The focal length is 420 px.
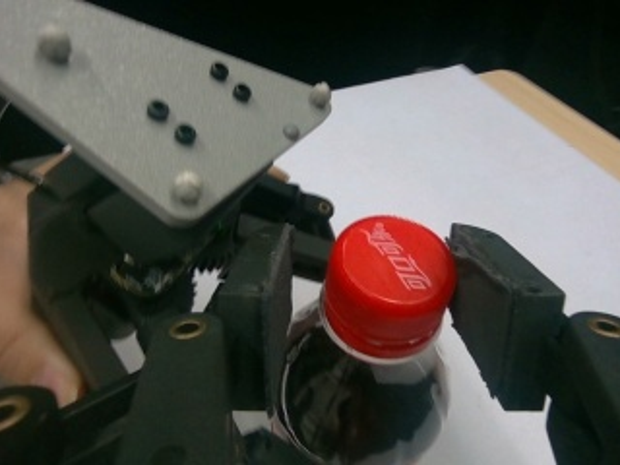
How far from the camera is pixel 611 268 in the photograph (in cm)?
33.2

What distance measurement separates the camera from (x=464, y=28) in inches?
55.07

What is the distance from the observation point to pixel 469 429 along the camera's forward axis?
24.9cm

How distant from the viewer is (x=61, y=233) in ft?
0.38

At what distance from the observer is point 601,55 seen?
133.0 centimetres

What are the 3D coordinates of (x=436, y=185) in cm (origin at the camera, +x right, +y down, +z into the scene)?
(12.3, -4.6, 40.0)

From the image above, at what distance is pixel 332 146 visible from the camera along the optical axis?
441 millimetres

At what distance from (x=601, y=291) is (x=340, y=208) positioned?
22.1cm

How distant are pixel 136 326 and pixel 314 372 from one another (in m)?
0.06

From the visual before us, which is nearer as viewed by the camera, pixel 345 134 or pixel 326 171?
pixel 326 171

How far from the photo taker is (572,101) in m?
1.45

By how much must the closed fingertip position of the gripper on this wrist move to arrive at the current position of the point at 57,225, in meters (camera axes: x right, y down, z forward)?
(-0.082, -0.008, 0.004)

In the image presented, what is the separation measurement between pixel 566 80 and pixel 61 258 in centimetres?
171.9

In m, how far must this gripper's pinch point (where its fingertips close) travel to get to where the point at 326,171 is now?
0.31

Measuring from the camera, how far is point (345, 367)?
0.11 m

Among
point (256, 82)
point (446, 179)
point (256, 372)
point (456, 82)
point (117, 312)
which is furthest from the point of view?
point (456, 82)

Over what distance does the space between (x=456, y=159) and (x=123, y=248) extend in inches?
15.04

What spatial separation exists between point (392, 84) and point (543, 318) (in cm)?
51.2

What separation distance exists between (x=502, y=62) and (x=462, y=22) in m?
0.27

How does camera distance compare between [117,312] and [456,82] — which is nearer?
[117,312]

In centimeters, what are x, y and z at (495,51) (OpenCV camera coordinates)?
(68.1, -66.7, 150.7)

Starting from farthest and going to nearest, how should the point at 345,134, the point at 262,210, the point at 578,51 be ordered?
the point at 578,51 → the point at 345,134 → the point at 262,210

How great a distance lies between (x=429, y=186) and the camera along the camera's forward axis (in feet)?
1.31

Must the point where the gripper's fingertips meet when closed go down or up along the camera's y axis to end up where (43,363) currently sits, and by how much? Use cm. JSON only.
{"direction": "down", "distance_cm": 3.1}

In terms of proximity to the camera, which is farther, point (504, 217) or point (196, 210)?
point (504, 217)

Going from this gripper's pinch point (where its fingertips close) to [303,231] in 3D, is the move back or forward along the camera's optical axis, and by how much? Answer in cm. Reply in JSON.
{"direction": "forward", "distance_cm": 6.6}

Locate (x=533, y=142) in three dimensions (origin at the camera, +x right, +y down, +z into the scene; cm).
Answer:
(24.8, -10.0, 45.2)
